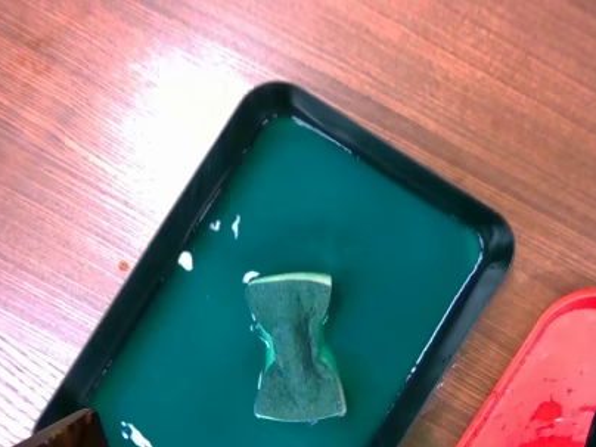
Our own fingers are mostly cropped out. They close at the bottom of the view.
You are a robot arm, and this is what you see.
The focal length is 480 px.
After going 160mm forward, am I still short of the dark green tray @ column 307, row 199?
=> Yes.
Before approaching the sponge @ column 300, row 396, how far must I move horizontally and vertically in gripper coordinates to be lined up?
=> Move the gripper 30mm left and 129mm down.
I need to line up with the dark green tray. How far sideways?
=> That's 28mm left.
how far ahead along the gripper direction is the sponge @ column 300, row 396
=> Roughly 159mm.
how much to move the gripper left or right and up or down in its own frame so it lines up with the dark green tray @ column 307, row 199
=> Shift 28mm left and 29mm down.
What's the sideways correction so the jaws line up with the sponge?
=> It's 30mm left.
